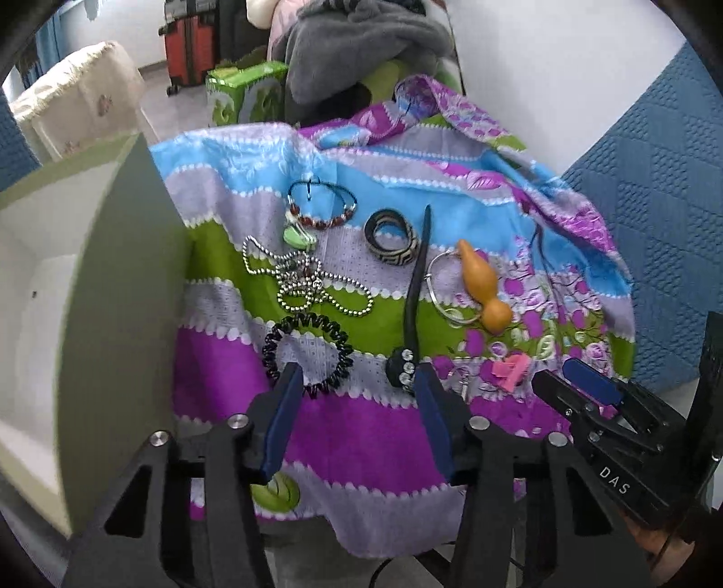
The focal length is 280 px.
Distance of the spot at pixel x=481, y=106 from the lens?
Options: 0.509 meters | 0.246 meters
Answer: 0.509 meters
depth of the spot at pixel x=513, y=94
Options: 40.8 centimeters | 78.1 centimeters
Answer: 40.8 centimeters
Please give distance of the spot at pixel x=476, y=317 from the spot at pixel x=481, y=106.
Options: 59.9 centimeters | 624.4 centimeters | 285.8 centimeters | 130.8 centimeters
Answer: 59.9 centimeters
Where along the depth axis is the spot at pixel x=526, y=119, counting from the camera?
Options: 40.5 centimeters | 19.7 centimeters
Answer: 40.5 centimeters
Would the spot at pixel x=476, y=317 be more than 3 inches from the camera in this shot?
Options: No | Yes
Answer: Yes
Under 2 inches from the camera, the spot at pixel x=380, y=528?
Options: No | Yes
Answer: No
